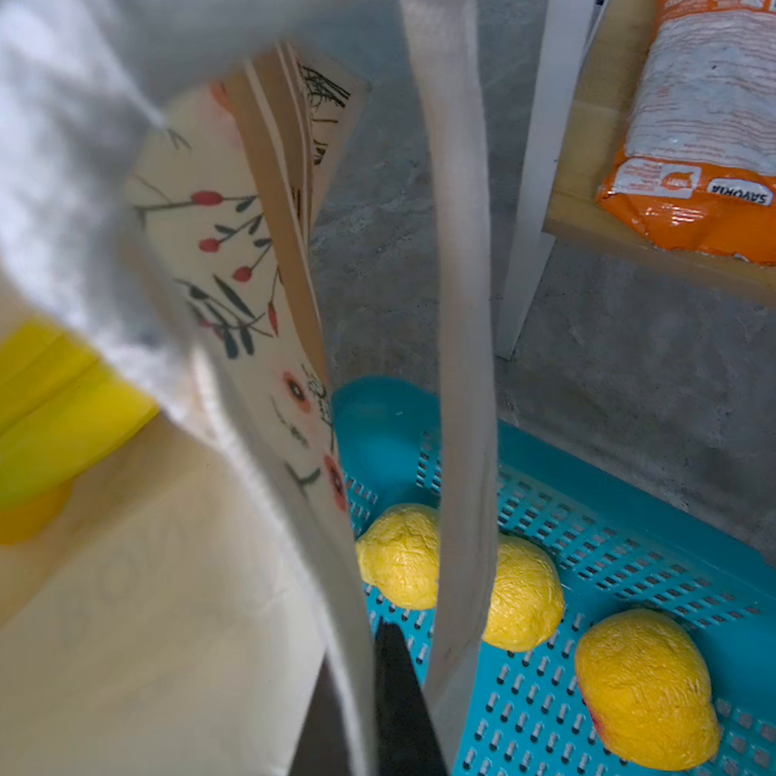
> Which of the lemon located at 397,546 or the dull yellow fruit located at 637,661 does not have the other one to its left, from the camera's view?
the lemon
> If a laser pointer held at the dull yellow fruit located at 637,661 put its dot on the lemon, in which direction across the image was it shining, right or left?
left
